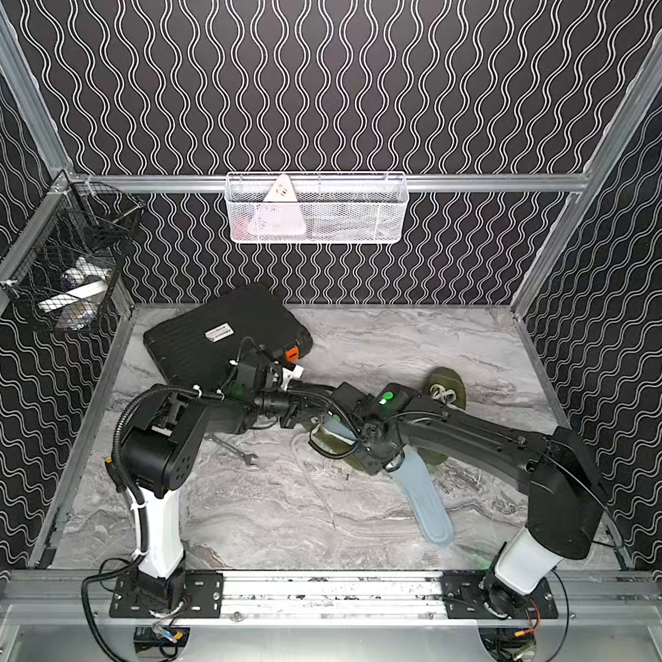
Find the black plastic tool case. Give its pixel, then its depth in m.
(202, 345), 1.058 m
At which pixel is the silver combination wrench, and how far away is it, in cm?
(248, 457), 93.1 cm
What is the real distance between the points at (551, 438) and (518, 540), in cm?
19.0
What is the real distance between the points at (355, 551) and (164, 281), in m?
0.88
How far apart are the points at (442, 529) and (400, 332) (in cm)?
53.5
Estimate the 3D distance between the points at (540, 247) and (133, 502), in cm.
113.8
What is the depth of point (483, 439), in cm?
50.8
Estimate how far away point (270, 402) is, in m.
0.85
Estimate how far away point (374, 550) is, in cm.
81.3
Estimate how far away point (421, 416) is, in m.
0.56
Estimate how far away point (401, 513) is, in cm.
85.8
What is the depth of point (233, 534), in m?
0.83
